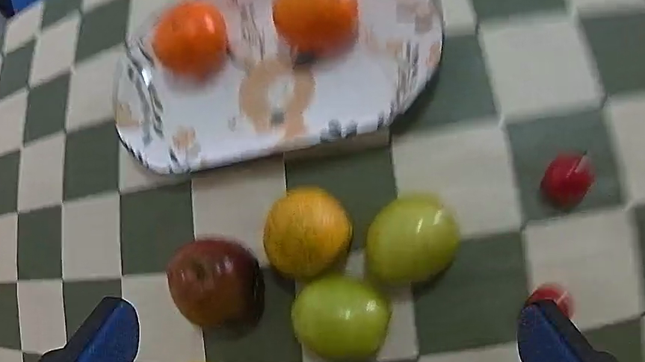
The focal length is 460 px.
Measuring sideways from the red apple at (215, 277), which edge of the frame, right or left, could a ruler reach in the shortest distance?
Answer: left
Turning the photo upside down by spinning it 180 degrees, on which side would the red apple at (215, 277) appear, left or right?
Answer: right
